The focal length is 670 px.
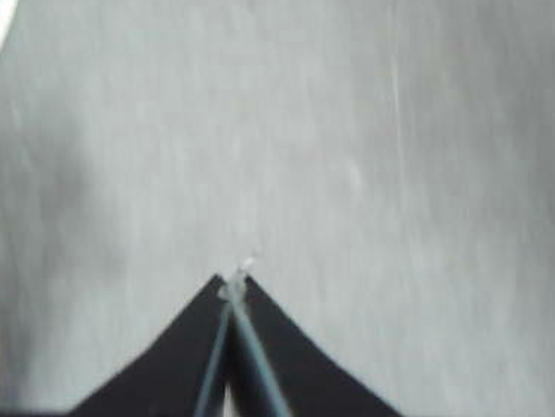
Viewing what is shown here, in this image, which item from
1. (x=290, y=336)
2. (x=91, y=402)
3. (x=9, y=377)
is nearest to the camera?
(x=91, y=402)

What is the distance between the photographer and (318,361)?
9.8cm

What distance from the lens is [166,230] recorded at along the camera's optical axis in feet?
1.325

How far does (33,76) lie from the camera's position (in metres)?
0.433

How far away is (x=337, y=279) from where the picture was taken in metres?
0.393

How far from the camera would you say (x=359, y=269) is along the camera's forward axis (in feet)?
1.293

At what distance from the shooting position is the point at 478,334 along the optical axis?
1.257 feet

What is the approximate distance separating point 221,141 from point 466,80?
158mm

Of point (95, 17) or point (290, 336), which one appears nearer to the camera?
point (290, 336)

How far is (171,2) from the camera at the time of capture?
0.443 m

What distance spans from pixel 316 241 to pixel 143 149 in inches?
4.86

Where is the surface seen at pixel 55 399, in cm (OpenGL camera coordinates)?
(-12.5, -10.8, -38.2)

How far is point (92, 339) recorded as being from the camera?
390 millimetres

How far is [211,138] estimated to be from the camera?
41.8 cm

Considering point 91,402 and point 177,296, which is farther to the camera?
point 177,296

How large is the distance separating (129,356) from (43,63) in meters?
0.202

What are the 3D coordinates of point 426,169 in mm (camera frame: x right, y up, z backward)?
(90, 23, -407)

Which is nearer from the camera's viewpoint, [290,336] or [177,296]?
[290,336]

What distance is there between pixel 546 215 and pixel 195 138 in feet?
0.700

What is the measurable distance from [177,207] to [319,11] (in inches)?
6.32

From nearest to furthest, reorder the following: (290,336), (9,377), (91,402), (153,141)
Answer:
(91,402) < (290,336) < (9,377) < (153,141)

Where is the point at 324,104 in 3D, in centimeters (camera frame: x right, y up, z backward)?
(3.0, 6.6, -42.0)

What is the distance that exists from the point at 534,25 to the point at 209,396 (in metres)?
0.400
